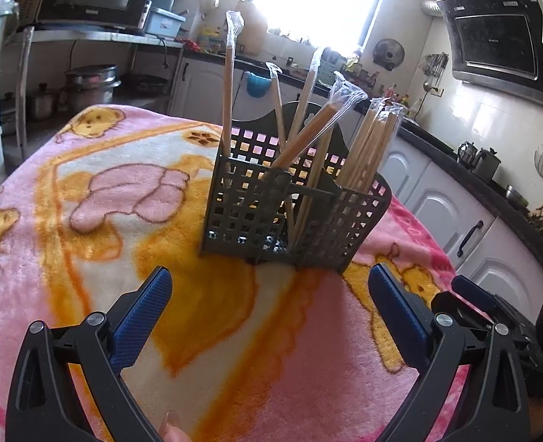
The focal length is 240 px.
> What is the true 3D distance from the spot at pixel 132,104 to the spot at pixel 247,7? A rough figure will do.
roughly 1354 mm
> Next, the distance between the spot at pixel 315,32 and the spot at pixel 399,41. A rough figure will do.
roughly 792 mm
> Along the viewing direction, how far away is the spot at pixel 285,366? A rough figure will do.
roughly 173 mm
